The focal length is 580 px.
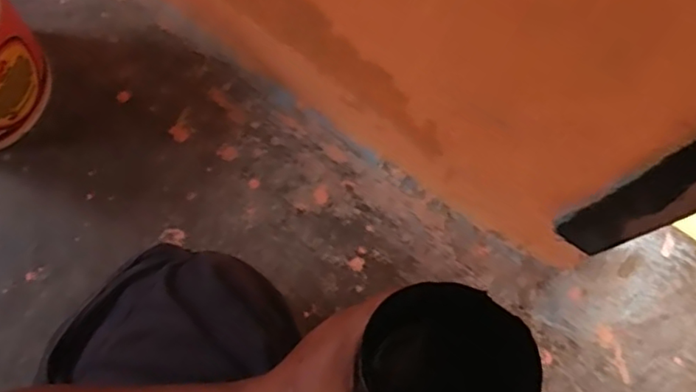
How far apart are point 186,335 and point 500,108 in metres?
0.28

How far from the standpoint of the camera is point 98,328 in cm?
42.9

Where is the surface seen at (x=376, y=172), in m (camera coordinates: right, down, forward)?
(0.028, -0.026, 0.644)

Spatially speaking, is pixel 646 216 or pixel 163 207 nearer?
pixel 646 216

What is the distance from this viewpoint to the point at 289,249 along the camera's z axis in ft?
2.02

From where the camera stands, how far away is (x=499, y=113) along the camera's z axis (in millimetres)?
454

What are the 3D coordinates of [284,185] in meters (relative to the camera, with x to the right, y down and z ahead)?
(-0.071, -0.011, 0.633)

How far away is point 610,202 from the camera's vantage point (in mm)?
464

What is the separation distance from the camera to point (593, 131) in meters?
0.41

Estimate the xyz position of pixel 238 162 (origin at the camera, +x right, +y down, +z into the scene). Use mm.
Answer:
(-122, -38, 637)

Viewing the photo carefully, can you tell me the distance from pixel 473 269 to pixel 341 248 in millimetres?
137

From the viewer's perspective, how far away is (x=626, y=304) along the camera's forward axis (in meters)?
0.62

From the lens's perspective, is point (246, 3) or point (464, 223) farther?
point (464, 223)

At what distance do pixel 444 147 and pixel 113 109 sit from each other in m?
0.37

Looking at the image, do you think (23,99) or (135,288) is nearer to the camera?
(135,288)

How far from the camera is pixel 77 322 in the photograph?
1.394 ft

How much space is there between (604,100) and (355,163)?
0.31m

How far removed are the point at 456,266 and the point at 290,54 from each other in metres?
0.28

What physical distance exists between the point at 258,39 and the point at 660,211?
0.40m

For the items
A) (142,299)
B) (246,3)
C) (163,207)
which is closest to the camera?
(142,299)

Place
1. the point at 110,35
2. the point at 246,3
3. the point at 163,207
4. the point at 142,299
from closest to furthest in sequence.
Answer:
the point at 142,299 → the point at 246,3 → the point at 163,207 → the point at 110,35

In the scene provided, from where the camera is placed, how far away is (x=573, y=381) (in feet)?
1.97

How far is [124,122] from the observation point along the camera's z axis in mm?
638
